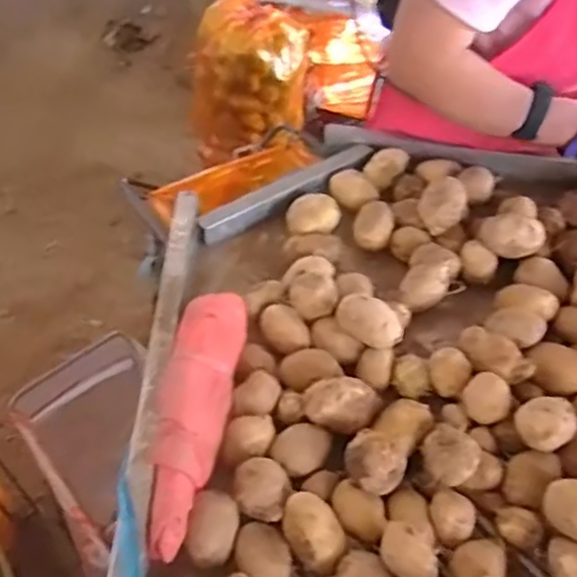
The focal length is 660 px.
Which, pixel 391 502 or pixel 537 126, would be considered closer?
pixel 391 502

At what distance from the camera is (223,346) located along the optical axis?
71.7 cm

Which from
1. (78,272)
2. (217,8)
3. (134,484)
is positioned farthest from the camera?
(78,272)

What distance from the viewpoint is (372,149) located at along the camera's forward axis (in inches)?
39.91

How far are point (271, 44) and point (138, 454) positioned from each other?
1187mm

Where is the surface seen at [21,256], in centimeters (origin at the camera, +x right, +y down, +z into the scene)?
(-75.9, -9.0, 185.5)

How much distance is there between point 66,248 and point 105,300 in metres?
0.19

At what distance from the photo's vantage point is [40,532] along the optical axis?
1.37m

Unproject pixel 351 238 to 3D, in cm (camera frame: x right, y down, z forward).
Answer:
(9.0, -7.2, 93.6)

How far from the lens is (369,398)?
69.3cm

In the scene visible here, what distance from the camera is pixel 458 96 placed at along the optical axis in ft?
2.63

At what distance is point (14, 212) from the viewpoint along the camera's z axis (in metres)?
1.99

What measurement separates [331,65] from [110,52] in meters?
1.17

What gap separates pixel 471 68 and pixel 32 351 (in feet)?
4.73

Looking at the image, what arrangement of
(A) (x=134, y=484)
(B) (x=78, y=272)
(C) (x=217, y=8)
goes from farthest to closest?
(B) (x=78, y=272)
(C) (x=217, y=8)
(A) (x=134, y=484)

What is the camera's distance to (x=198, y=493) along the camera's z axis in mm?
615

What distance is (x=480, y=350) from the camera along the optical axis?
0.73 meters

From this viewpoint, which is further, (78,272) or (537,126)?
(78,272)

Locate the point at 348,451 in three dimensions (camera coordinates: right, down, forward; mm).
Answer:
(59, 160, 645)

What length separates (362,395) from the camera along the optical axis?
0.69 m

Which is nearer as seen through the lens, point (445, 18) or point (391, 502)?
point (391, 502)

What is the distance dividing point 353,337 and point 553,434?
23.0cm

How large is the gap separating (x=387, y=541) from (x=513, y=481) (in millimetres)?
157
